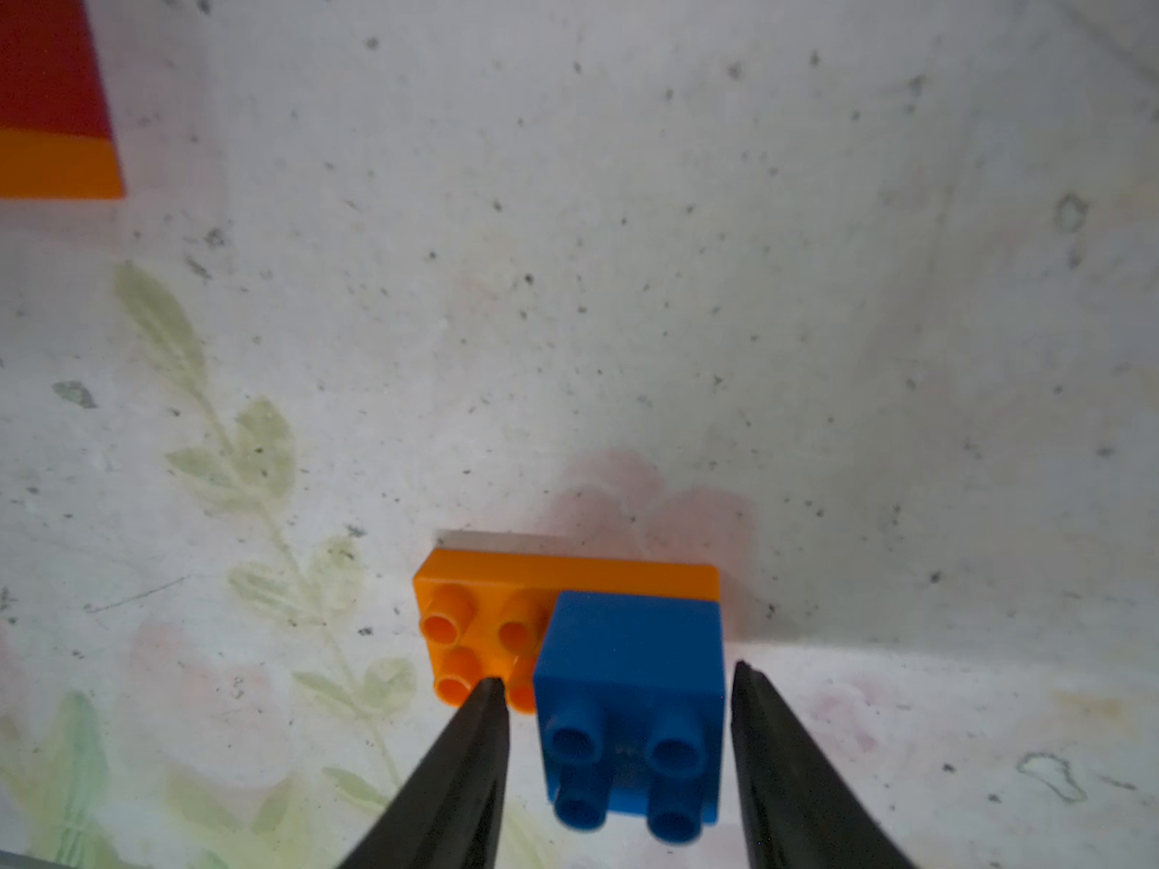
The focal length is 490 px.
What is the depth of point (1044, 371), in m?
0.08
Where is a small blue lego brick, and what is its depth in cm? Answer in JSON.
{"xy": [629, 668], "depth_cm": 8.4}
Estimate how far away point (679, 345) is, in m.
0.09
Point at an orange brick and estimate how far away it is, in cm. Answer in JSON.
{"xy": [484, 595], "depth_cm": 10.1}
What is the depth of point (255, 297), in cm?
9.4
